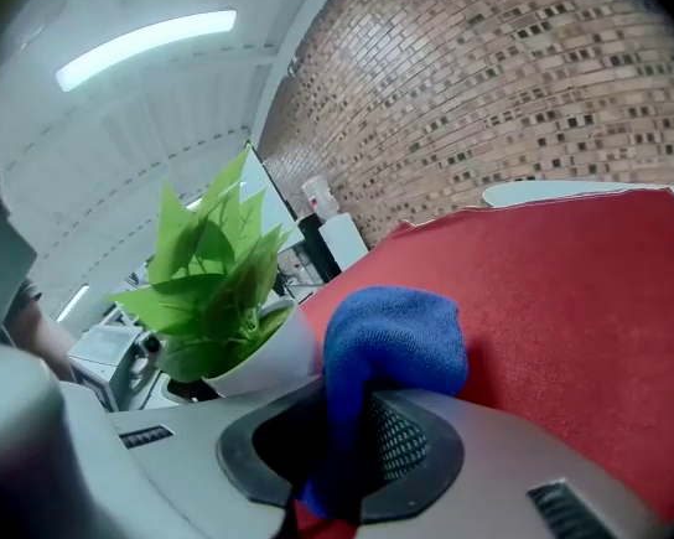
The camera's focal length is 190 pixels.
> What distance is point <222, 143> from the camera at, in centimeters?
290.5 cm, roughly.
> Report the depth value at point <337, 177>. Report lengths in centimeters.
It's roughly 208.2 cm from the lens.
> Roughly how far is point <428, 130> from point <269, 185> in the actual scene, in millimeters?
The distance is about 1326 mm.
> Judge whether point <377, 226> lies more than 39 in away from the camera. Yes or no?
Yes.
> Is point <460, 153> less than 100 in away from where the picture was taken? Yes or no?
Yes.
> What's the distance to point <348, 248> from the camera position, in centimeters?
Its depth is about 217.1 cm.
